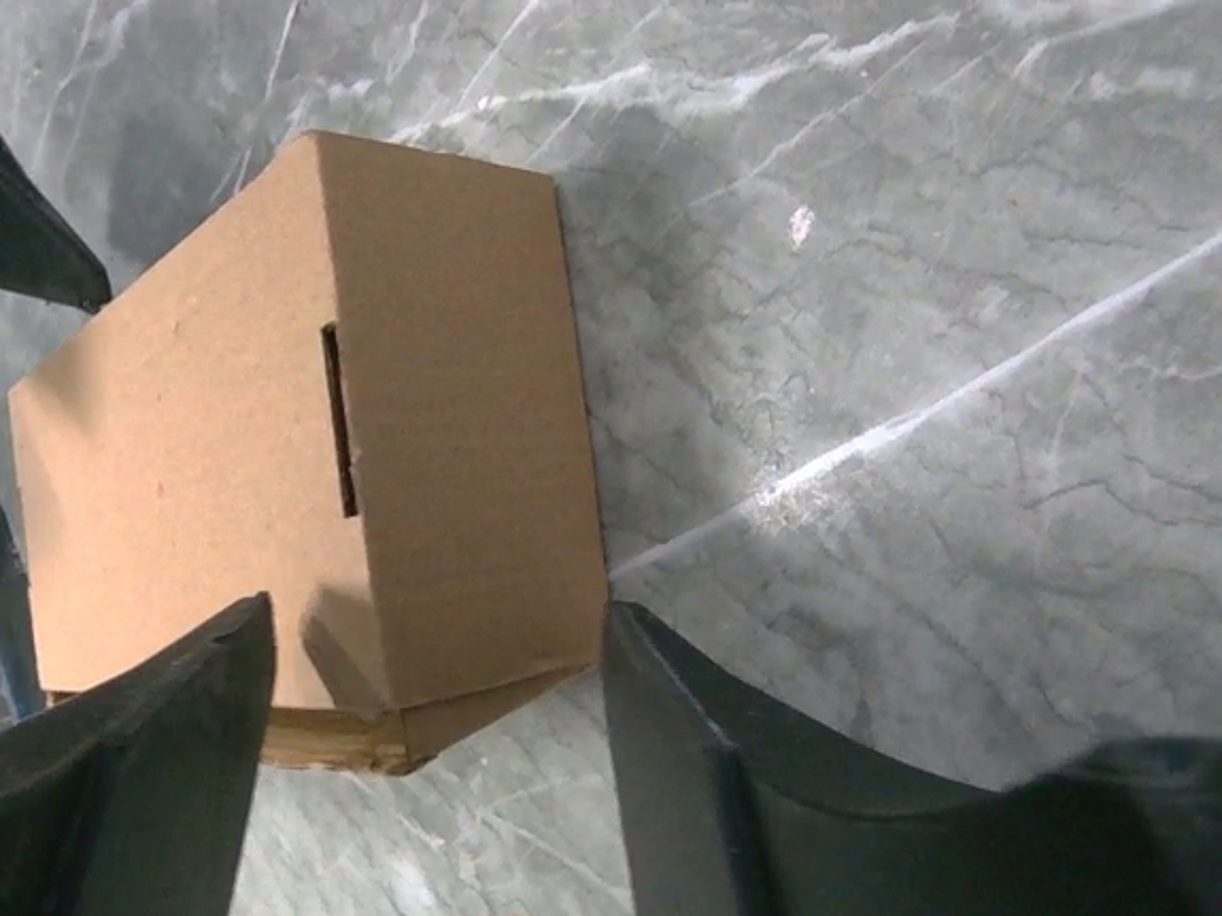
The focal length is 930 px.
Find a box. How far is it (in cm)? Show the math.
Position in the image: (304, 434)
Endpoints: (272, 164), (338, 768)
Size in pixels = √((338 - 272)² + (768 - 164)²) = 608 px
True size ≈ 9.9 cm
Depth = focal length × true size / size in pixels = 930 × 9.9 / 608 = 15.1 cm
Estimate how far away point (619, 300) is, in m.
0.17
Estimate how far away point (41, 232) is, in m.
0.29
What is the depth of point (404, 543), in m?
0.14
